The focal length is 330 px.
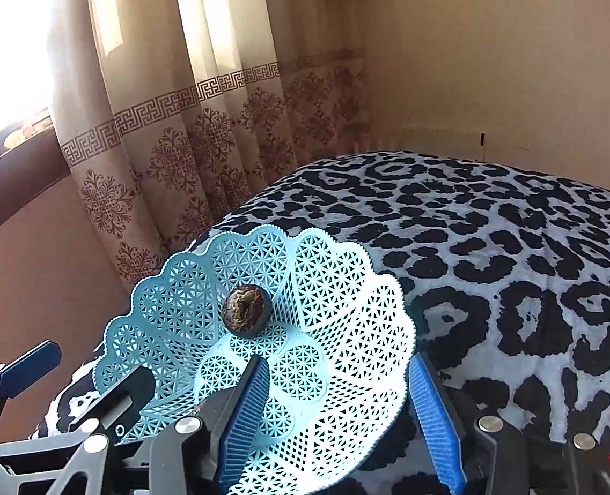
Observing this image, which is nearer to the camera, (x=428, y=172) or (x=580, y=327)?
(x=580, y=327)

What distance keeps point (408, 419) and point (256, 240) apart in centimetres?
18.0

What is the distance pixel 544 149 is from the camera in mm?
1181

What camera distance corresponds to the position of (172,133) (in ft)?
1.973

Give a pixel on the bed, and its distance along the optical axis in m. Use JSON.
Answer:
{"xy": [557, 266], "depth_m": 0.242}

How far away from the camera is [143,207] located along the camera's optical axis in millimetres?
587

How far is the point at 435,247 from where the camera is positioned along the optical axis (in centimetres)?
29.6

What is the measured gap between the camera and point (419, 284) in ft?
0.873

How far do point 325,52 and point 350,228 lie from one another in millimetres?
1156

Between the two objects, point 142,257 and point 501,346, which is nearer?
point 501,346

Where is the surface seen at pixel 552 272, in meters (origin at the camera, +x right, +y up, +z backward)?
(0.221, -0.018, -0.236)

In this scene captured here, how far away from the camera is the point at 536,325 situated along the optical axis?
202 millimetres

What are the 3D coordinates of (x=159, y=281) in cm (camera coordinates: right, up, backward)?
(-12.1, -2.6, -25.5)

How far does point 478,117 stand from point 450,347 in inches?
57.55

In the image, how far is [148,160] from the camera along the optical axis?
0.606 metres

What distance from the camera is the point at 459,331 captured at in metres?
0.221

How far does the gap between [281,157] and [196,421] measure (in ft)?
3.411

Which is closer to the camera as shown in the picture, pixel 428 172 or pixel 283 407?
pixel 283 407
